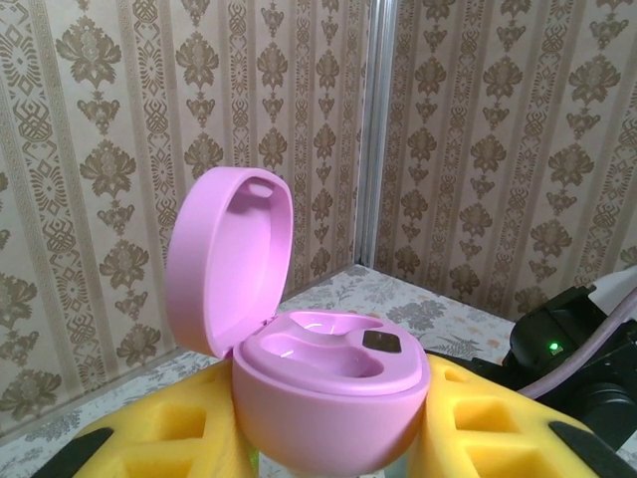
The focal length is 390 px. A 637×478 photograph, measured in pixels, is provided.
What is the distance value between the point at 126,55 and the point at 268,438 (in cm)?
54.0

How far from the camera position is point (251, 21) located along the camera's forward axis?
0.592 m

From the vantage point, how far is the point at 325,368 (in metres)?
0.079

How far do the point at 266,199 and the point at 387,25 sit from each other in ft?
2.706

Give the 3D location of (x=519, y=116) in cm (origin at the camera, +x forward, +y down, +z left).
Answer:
(68.8, -22.1, -35.3)

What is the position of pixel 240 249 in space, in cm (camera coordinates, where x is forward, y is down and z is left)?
(10.0, 0.3, 2.1)

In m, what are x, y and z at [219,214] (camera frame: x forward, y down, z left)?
(0.066, -0.004, 0.018)

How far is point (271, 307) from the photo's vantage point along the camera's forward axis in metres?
0.108

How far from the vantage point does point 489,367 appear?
0.972 ft

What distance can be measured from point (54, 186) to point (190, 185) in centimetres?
18.0

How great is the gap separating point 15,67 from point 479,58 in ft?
2.295

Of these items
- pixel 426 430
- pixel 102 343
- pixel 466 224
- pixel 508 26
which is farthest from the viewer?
pixel 466 224

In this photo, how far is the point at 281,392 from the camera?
0.203 feet

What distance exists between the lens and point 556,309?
0.275 meters

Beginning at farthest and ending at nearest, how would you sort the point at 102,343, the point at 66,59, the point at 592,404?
the point at 102,343 → the point at 66,59 → the point at 592,404

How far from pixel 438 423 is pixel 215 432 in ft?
0.117

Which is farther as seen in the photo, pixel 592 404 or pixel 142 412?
pixel 592 404

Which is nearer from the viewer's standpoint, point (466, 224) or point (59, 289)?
point (59, 289)

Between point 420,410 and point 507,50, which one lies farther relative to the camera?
point 507,50

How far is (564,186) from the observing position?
0.668 metres

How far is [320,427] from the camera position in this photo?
2.41 inches

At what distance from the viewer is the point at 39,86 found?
0.420 meters

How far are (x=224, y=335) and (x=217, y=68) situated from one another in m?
0.576
